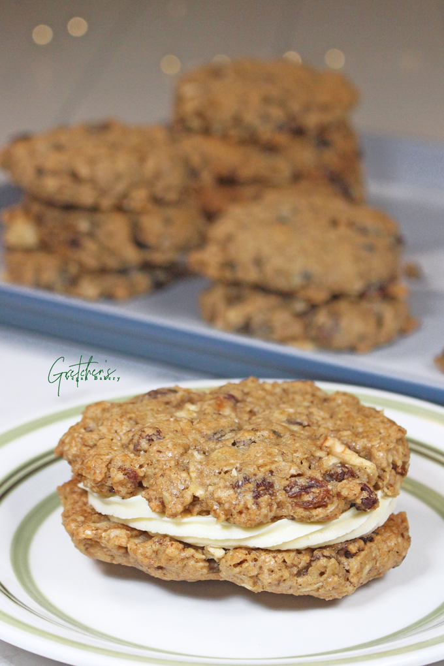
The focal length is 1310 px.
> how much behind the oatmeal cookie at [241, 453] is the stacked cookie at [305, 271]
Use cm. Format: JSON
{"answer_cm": 18.6}
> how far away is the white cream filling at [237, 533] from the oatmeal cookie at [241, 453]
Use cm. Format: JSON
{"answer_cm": 1.9}
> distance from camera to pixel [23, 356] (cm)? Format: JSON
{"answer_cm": 43.4}
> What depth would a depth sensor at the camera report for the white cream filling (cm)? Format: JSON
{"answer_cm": 30.1}
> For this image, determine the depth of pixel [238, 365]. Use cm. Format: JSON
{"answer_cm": 43.0}
